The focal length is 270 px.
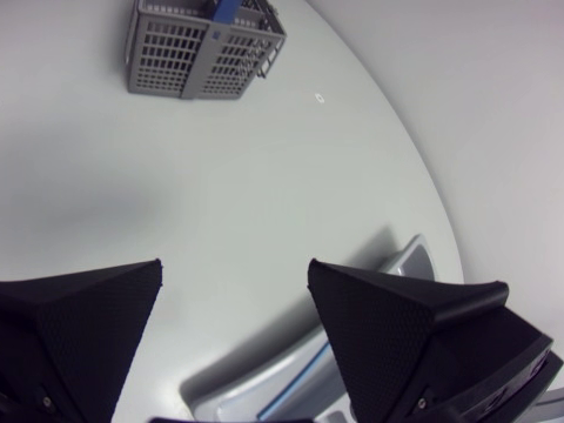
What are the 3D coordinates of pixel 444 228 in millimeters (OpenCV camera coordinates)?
(379, 43, 535)

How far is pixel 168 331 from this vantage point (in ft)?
0.660

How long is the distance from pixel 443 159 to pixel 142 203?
62.1 centimetres

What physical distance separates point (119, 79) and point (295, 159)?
0.799ft

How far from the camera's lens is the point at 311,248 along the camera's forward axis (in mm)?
311

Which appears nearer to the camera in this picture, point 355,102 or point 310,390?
point 310,390

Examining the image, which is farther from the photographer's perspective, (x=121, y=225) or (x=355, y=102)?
(x=355, y=102)

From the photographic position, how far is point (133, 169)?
227 mm

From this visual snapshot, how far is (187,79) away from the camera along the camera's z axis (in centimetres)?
24.3

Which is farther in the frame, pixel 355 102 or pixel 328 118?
pixel 355 102

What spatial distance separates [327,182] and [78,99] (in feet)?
1.077

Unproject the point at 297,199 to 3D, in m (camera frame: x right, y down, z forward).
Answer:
(0.019, -0.015, 0.323)

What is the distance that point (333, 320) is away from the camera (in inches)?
3.57

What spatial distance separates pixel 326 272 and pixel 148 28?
0.778ft

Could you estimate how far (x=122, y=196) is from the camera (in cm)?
21.4

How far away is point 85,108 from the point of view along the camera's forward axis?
21.2cm

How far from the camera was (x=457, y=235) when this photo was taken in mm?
574
